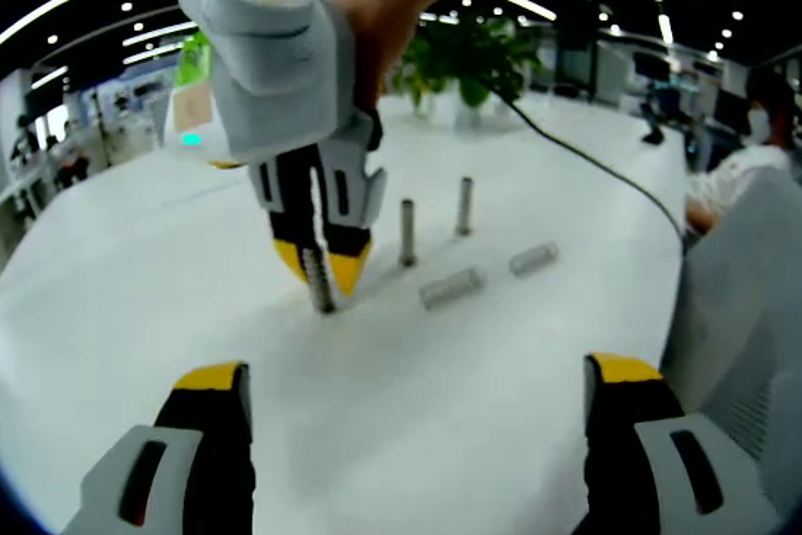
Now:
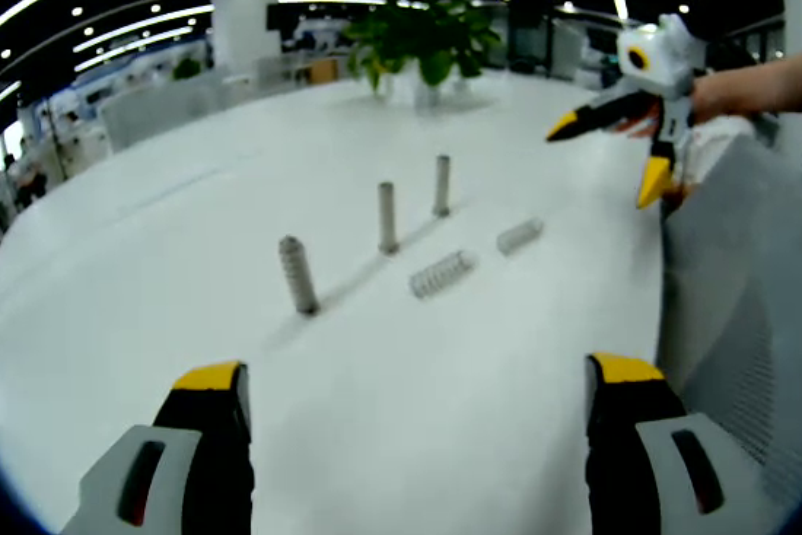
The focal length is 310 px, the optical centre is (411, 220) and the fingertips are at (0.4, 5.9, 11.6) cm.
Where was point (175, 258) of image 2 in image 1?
[205, 255]
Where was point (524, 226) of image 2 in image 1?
[540, 249]
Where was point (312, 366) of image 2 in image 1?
[320, 363]
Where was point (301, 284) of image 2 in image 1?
[319, 288]
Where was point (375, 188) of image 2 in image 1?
[398, 204]
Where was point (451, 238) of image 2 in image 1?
[467, 255]
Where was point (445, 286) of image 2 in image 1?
[454, 300]
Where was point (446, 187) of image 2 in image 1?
[469, 208]
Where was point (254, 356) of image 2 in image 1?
[268, 349]
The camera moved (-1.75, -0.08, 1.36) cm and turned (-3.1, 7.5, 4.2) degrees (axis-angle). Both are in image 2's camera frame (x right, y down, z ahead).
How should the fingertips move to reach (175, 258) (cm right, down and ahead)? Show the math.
Same point in image 1: (205, 255)
Lens distortion: too large to triangulate
Depth ≈ 23.4 cm
Right of the camera ≈ -22.7 cm
Down from the camera ≈ 3.7 cm
Offset = (right, down, depth) - fingertips = (-22.7, 3.7, 23.4) - (0.4, 5.9, 11.6) = (-23.1, -2.2, 11.8) cm
Between the fingers? no
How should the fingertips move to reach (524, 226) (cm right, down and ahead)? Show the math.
Same point in image 1: (540, 249)
Lens distortion: too large to triangulate
Depth ≈ 26.1 cm
Right of the camera ≈ 9.9 cm
Down from the camera ≈ 0.6 cm
Offset = (right, down, depth) - fingertips = (9.9, 0.6, 26.1) - (0.4, 5.9, 11.6) = (9.5, -5.3, 14.5) cm
Between the fingers? no
